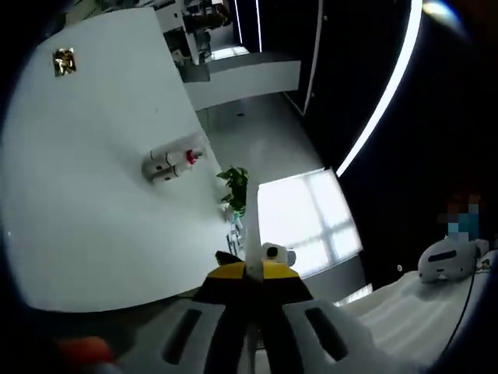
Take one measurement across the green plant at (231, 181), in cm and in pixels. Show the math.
True span ≈ 33.2 cm
Edge pixels: (230, 206), (233, 167)
Apparent span = √((233 − 230)² + (206 − 167)²) = 39 px
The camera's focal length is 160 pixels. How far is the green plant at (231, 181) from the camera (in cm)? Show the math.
Distance = focal length × true span / apparent span = 160 × 33.2 / 39 = 136.2 cm
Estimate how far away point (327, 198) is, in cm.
274.8
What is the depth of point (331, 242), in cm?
244.3
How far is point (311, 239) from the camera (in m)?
2.50
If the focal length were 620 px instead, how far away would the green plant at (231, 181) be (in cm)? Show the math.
Distance = focal length × true span / apparent span = 620 × 33.2 / 39 = 527.8 cm
